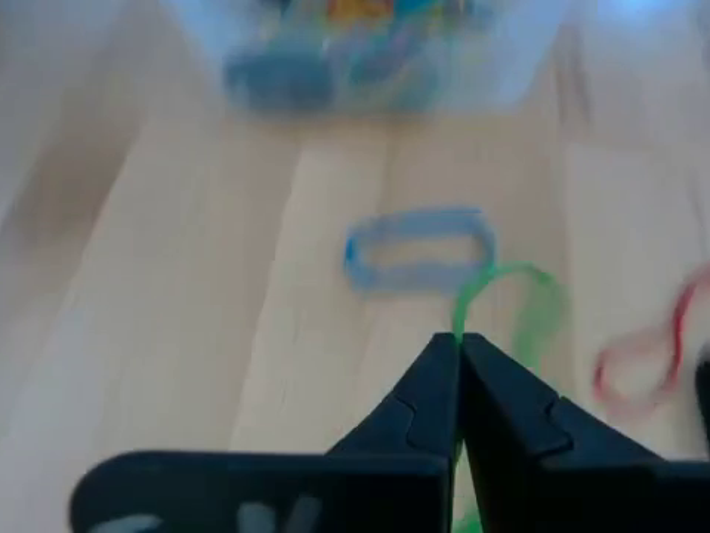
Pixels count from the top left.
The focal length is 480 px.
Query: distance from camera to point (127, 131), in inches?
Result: 11.1 inches
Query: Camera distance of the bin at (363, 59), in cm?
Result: 23.8 centimeters
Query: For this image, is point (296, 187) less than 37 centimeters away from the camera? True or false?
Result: true
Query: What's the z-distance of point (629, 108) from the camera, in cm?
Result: 26.4 centimeters
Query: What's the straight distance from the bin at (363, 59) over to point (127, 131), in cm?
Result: 14.1 centimeters
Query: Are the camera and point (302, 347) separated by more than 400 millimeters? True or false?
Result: false
